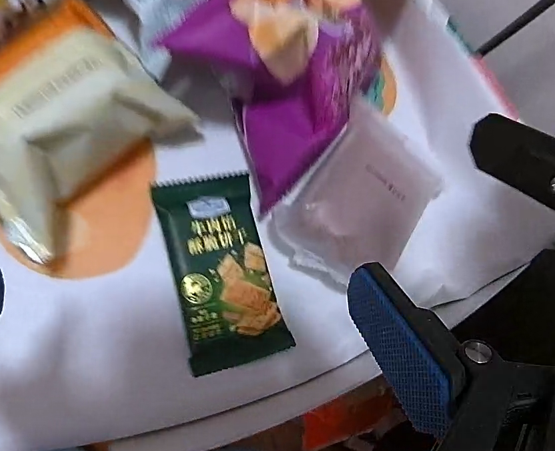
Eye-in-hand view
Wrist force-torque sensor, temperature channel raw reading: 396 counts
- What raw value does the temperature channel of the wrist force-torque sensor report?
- 396 counts.
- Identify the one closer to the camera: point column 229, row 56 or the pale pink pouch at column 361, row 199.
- Point column 229, row 56.
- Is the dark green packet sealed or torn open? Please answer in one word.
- Sealed.
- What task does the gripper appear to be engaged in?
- The gripper appears to be reaching for packaged snacks on a white surface.
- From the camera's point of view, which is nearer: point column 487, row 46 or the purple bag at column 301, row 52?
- The purple bag at column 301, row 52.
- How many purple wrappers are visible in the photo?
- There is one purple wrapper visible.
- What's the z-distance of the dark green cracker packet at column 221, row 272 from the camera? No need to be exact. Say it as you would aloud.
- Nineteen centimetres.
